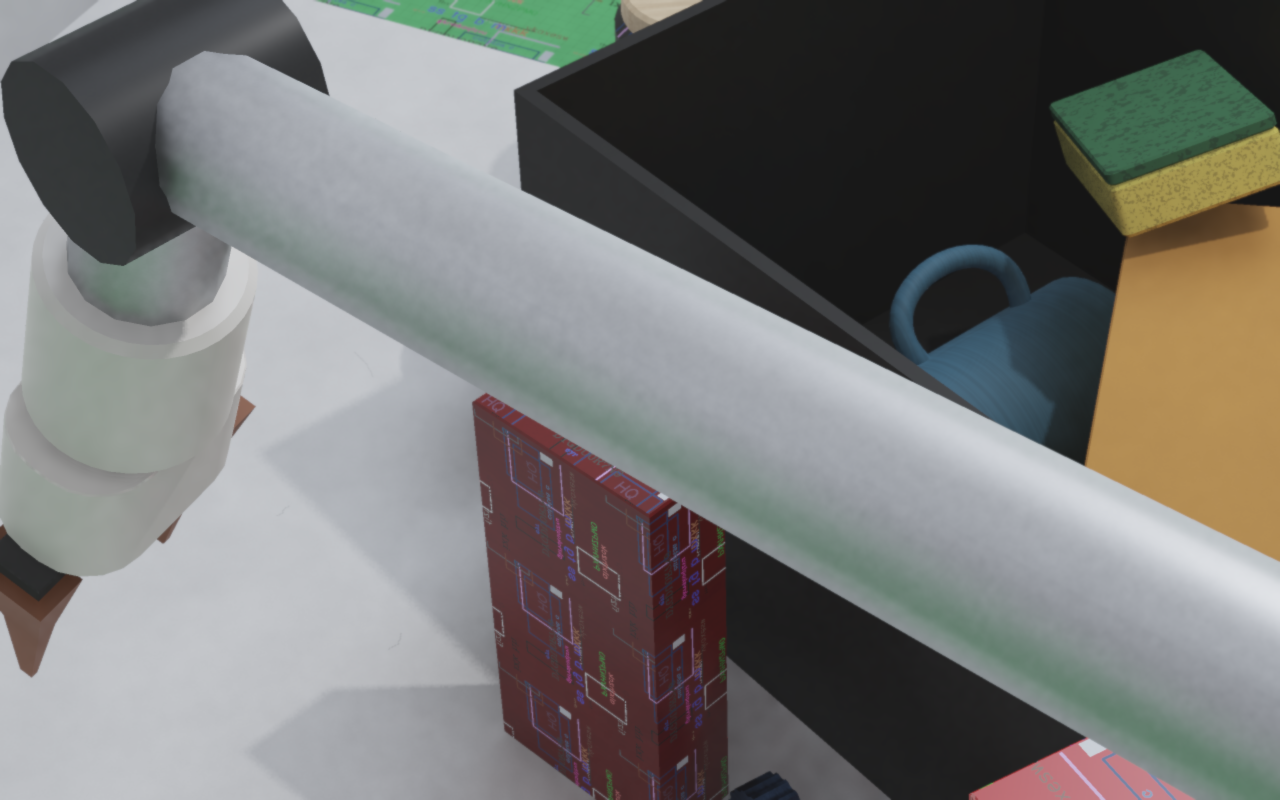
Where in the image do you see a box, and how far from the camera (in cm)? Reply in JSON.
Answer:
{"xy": [603, 616], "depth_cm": 95.7}

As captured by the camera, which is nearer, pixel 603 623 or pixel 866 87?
pixel 603 623

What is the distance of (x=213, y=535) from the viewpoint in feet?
3.795

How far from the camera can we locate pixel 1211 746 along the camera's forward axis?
0.464 m

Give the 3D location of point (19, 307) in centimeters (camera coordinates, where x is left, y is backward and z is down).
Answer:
(30.3, -128.0, -4.5)

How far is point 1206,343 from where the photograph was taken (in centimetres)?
98.7

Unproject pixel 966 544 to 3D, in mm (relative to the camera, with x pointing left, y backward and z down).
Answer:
(-62, -501, 28)

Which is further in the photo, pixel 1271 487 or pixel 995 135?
pixel 995 135

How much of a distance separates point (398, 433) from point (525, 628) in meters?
0.221

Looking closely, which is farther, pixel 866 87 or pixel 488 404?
pixel 866 87

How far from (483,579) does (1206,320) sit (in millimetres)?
331

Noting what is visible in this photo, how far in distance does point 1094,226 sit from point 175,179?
2.189 feet

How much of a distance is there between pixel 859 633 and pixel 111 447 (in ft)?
1.062

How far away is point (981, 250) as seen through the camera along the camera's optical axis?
1.122 metres

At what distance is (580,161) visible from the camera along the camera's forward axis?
3.296 ft

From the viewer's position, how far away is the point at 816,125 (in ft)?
3.757

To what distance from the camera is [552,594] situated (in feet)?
3.203

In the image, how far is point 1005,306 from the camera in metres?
1.253
